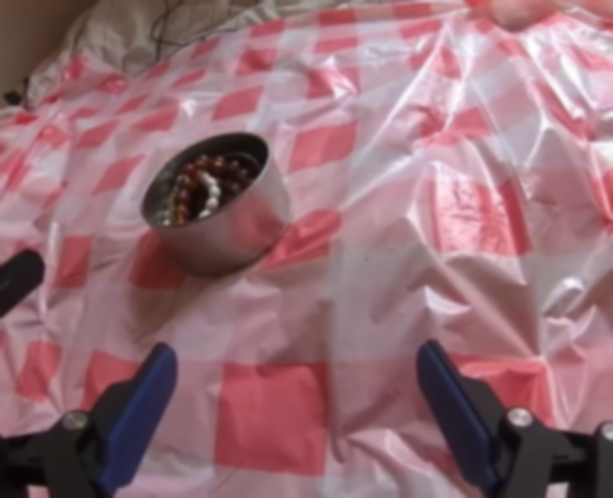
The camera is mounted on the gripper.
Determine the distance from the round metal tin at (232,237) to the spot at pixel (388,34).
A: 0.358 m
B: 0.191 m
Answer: A
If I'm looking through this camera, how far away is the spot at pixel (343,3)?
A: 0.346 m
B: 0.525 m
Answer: B
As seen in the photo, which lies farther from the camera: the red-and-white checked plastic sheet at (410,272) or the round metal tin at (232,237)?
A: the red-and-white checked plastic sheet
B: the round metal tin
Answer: B
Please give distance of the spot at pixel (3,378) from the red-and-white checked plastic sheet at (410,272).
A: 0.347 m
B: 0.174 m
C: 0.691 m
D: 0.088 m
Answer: A
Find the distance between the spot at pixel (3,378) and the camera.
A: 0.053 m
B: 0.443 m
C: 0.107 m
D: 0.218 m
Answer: D
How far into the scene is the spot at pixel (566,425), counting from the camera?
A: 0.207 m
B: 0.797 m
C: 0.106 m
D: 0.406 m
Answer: C
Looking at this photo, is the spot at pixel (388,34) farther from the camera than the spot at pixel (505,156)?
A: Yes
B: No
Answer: A
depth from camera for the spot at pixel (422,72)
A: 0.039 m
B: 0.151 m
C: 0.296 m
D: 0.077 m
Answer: C
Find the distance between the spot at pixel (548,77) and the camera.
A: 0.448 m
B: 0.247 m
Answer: B
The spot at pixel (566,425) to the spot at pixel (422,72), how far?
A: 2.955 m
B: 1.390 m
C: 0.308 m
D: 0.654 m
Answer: C
